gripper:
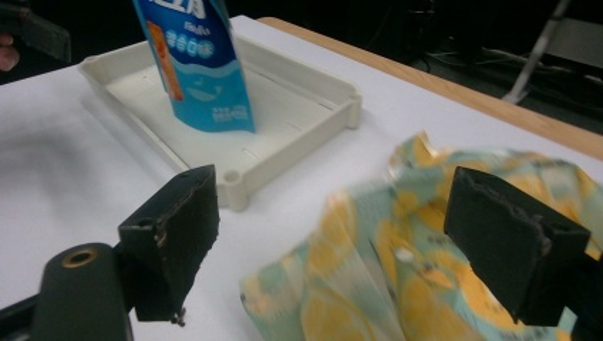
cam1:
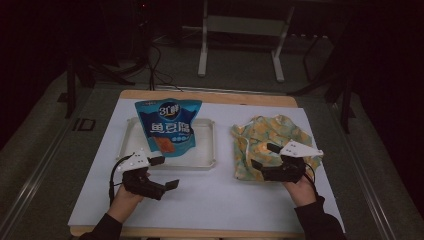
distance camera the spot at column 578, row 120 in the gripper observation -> Around 141.3 cm
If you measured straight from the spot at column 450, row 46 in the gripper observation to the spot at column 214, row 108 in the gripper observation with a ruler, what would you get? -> Around 192.6 cm
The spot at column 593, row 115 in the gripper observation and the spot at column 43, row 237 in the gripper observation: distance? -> Around 199.4 cm
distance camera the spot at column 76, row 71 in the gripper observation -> Around 46.0 cm
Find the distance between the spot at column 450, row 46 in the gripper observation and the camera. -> Around 183.5 cm
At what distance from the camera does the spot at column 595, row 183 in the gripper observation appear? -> Around 23.4 cm
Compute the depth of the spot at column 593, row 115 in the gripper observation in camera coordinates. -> Around 143.3 cm
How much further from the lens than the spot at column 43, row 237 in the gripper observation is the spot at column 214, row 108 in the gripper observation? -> Around 6.9 cm
